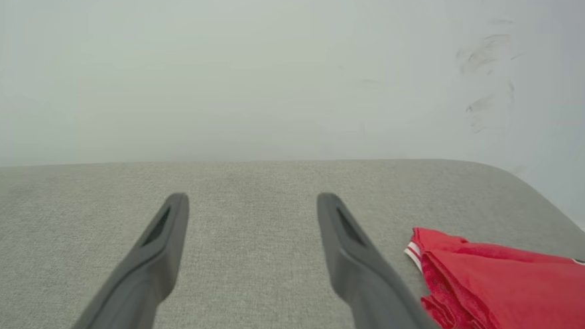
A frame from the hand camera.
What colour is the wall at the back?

The wall is a pale white with a slight green-grey tint.

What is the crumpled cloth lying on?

The grey surface

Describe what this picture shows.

Two blurry grey gripper fingers reach over a grey, fabric-like surface with a crumpled red cloth with white stripes at the right, in front of a pale wall with some scuff marks.

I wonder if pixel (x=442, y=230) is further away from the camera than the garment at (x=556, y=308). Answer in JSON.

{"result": true}

